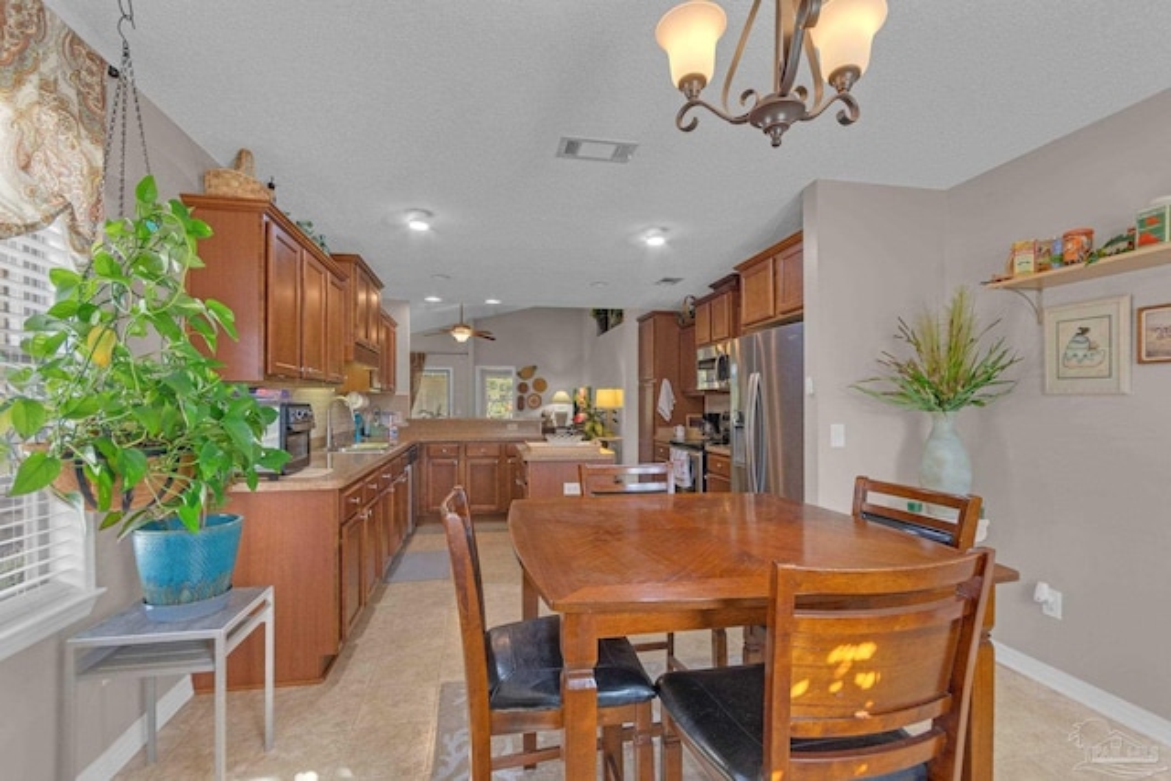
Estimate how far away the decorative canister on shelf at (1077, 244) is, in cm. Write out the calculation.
Endpoints: (1077, 228), (1077, 264)
Real size ≈ 14.5 cm
Apparent size = 264 − 228 = 36 px
Focal length ≈ 540 px
Depth = focal length × real size ÷ apparent size = 540 × 14.5 ÷ 36 = 217.5 cm
